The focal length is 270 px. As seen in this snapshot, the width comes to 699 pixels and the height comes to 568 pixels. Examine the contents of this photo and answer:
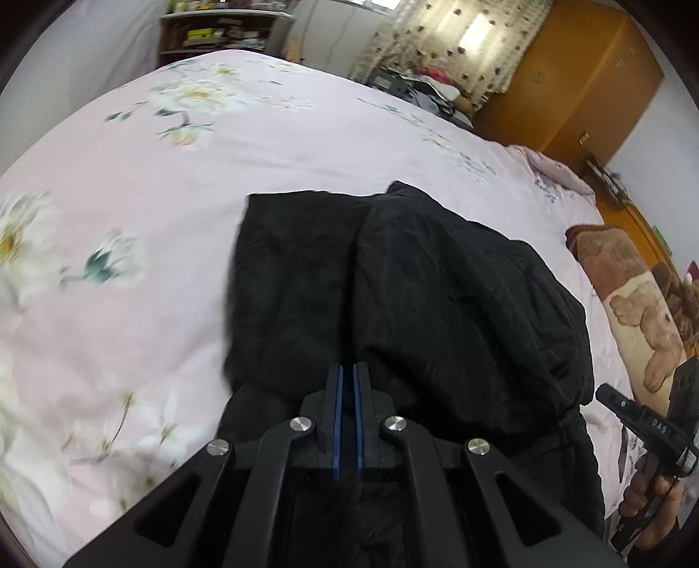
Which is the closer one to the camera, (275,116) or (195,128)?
(195,128)

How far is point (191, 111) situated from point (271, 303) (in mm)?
373

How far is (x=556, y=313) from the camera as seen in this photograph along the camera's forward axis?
0.175 m

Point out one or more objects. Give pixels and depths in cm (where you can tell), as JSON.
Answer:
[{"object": "wooden wardrobe", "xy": [568, 78]}, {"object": "cluttered shelf", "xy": [218, 29]}, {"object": "pink flowered bed sheet", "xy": [130, 218], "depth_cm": 17.9}, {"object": "black padded jacket", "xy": [437, 284], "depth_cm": 16.2}]

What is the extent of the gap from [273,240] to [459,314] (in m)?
0.135

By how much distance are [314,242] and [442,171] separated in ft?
1.515

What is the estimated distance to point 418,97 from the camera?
118.7 cm

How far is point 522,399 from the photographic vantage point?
0.134 m

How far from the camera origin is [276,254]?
0.581 feet

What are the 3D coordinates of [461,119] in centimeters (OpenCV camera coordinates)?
(72.2, -112.2, 126.6)

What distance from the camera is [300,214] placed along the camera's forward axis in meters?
0.194

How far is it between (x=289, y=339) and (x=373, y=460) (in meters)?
0.099

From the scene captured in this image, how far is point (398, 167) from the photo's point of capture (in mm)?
431

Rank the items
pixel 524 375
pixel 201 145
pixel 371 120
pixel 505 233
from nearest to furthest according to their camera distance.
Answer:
pixel 524 375 < pixel 201 145 < pixel 505 233 < pixel 371 120

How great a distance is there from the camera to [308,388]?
138mm

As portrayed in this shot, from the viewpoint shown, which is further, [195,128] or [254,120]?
[254,120]

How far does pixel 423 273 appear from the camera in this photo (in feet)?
0.532

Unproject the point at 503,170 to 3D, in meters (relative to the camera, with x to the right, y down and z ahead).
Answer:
(0.590, -0.484, 0.789)
